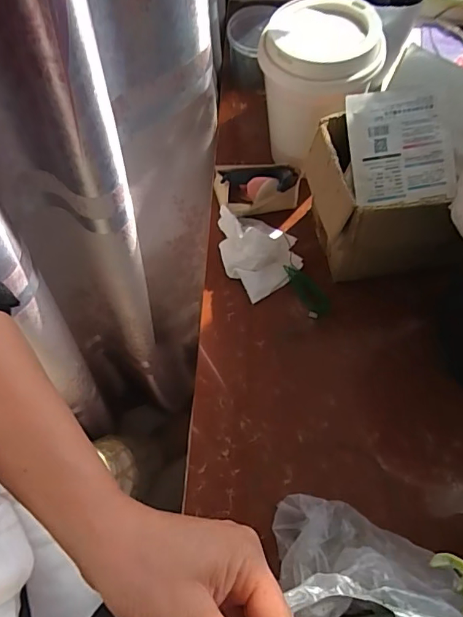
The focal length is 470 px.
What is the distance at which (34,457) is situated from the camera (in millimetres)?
248

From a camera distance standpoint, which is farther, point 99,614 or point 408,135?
point 408,135

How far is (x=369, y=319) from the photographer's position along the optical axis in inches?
22.90

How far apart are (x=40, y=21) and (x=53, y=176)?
202 mm

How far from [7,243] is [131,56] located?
10.52 inches

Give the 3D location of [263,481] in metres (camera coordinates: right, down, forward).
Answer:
(0.034, 0.188, 0.508)

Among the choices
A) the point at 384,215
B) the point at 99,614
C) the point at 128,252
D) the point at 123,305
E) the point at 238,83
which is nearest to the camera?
the point at 99,614

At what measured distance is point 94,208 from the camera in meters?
0.52

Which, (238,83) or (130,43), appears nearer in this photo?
(130,43)

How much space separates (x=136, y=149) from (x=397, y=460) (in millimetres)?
508

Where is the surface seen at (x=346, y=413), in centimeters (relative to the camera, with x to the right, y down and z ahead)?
(13.1, 12.0, 53.7)

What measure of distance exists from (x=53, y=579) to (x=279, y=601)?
6.45 inches

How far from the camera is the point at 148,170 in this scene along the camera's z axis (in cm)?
66.5

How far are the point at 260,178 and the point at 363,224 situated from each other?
0.683ft

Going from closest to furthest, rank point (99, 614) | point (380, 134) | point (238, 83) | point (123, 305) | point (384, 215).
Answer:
point (99, 614)
point (384, 215)
point (380, 134)
point (123, 305)
point (238, 83)

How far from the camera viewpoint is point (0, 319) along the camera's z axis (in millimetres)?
279

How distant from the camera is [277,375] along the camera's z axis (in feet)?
1.83

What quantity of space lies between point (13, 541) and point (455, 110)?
1.846ft

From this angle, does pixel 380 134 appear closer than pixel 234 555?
No

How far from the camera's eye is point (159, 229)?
0.73m

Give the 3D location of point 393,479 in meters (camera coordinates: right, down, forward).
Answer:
(0.175, 0.185, 0.508)

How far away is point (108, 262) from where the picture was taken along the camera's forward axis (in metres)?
0.61

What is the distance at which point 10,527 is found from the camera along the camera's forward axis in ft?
0.80
